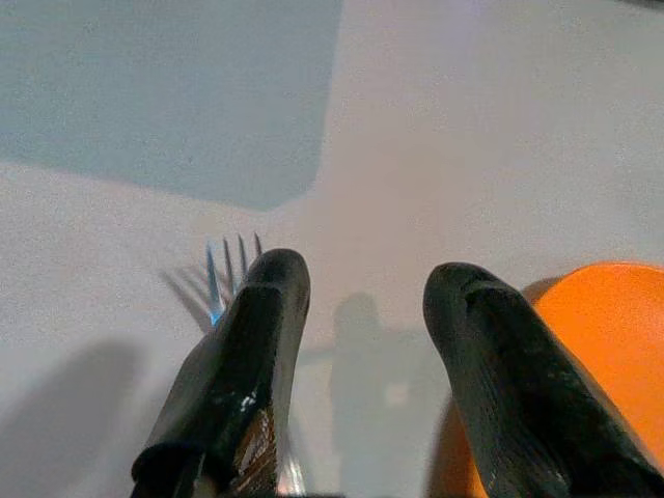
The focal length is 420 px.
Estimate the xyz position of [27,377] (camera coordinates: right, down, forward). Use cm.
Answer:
(-9.8, 4.3, 13.5)

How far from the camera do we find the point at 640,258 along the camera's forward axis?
0.230 meters

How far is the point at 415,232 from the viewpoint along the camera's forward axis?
208 mm

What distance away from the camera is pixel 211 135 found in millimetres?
221

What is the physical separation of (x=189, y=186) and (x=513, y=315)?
6.41 inches

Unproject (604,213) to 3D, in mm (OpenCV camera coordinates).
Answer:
(162, -18, 249)

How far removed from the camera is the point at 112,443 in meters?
0.129

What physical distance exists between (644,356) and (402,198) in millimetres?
128

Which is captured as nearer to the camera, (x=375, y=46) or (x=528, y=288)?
(x=528, y=288)

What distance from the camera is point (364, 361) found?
161mm

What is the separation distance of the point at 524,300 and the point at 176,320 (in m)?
0.123

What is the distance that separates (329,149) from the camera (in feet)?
0.768

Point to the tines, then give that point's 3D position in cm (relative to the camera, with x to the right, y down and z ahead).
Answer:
(230, 265), at (-4.2, 0.9, 17.5)

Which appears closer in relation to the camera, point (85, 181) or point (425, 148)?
point (85, 181)

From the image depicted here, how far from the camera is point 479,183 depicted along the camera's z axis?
9.56 inches

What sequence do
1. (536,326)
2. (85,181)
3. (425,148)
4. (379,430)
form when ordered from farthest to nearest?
(425,148)
(85,181)
(379,430)
(536,326)

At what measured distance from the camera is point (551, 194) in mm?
250

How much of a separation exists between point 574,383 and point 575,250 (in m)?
0.189
